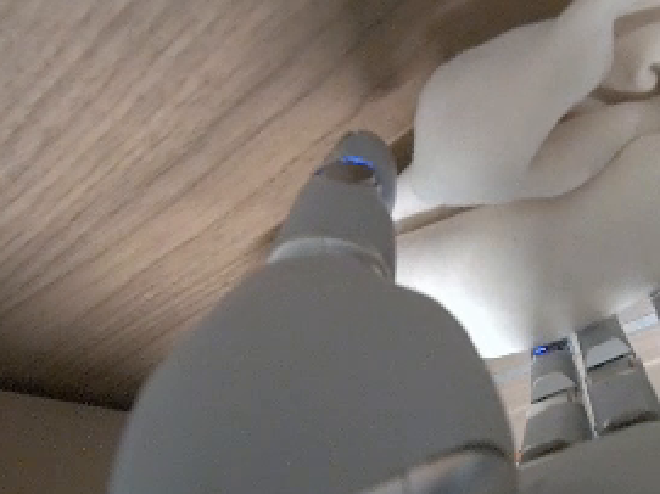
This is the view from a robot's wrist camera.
**Question:** How much distance separates the camera from the spot at (519,200)? In mm, please. Roughly is fine. Write numbers in words.
**Answer:** one hundred thirty-seven millimetres

**Question:** What distance is the spot at (593,76) from the camera at? In mm, please. Roughly is fine. Write numbers in words.
**Answer:** one hundred sixteen millimetres

**Question:** Distance of the cloth at (644,142) from the lens? In mm, please. Roughly is fine. Write numbers in words.
**Answer:** one hundred twenty-three millimetres

**Question:** how much farther is the spot at (76,45) compared to the spot at (588,62)
In mm, please. Roughly is fine. Write numbers in words.
**Answer:** forty-seven millimetres

**Question:** Give me the range from the camera to the spot at (76,156). In mm, please. Roughly is fine. Write numbers in words.
**Answer:** one hundred ninety-four millimetres

**Question:** Give the depth of the spot at (237,247) relative to the camera. In mm, please. Roughly is fine. Write numbers in words.
**Answer:** two hundred thirty-five millimetres

**Question:** Is the spot at (658,110) nearer than 90 millimetres to the camera or not? Return a boolean.
**Answer:** false

**Question:** dist the spot at (519,200) to the cloth at (644,142)? In mm, please. Roughly is fine. Write numbers in words.
**Answer:** thirty-five millimetres

